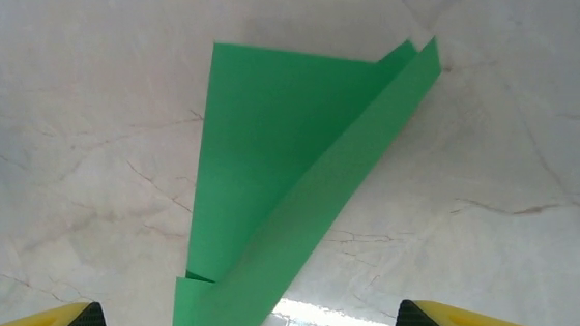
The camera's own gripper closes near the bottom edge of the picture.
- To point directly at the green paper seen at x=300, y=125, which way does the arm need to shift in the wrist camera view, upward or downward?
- up
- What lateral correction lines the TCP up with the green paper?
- 20 mm to the right
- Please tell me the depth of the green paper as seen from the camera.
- 158 mm
